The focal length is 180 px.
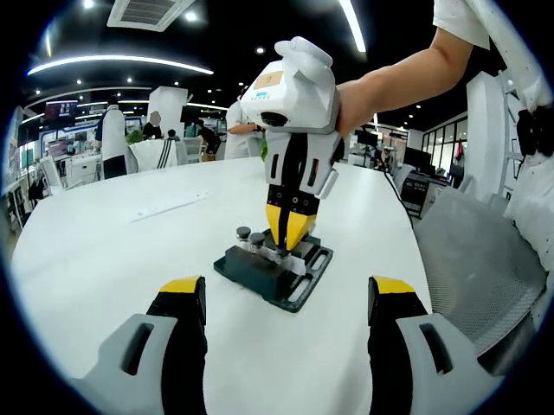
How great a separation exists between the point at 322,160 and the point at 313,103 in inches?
2.25

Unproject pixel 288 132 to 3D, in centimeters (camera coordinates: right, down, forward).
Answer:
(0.6, -7.4, 18.5)

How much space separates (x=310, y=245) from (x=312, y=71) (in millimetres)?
251

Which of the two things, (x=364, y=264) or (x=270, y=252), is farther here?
(x=364, y=264)

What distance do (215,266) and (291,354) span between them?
16.5 cm

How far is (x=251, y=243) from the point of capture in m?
0.231

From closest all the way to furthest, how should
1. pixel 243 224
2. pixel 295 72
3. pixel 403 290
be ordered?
pixel 403 290
pixel 295 72
pixel 243 224

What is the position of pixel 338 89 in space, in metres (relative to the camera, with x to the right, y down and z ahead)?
(0.059, -0.121, 0.164)

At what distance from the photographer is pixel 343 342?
0.494 feet

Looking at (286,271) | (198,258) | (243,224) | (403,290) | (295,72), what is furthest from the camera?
(243,224)

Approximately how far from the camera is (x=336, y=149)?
164 mm

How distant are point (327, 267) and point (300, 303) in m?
0.101

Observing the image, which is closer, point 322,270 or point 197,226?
point 322,270

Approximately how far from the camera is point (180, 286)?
0.084 m

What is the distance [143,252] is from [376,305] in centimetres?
34.2

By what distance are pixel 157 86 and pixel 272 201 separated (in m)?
5.585

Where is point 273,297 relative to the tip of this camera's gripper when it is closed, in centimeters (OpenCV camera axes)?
(-1.4, 5.7, 8.5)

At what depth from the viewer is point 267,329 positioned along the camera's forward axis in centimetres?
16.6

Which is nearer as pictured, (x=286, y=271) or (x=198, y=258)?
(x=286, y=271)

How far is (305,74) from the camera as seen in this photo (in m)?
0.110

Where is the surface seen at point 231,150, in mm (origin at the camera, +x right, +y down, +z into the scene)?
(-493, -496, 1674)

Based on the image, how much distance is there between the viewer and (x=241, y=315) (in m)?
0.181

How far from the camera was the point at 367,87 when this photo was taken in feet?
0.521

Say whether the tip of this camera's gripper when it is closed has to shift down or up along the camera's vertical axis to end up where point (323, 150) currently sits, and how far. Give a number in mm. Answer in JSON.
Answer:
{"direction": "up", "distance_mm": 107}

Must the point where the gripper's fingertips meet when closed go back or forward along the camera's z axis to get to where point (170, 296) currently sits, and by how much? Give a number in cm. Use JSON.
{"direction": "back", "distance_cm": 4.2}

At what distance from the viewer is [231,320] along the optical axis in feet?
0.563

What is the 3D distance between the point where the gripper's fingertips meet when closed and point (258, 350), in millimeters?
99
